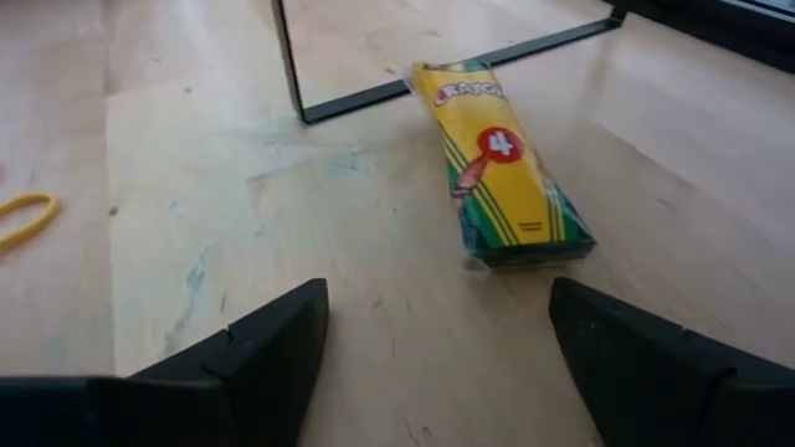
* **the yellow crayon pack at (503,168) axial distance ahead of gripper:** 3 centimetres
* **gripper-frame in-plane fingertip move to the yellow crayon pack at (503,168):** right: 2 centimetres; up: 3 centimetres
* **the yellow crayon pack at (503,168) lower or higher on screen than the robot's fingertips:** higher
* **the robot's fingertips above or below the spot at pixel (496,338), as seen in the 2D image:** above
